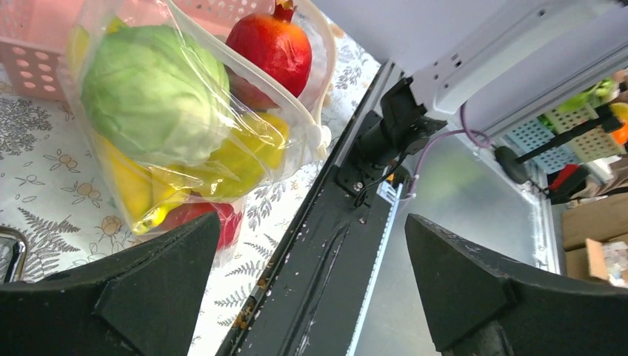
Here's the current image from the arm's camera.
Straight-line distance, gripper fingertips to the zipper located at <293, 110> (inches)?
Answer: Approx. 4.2 inches
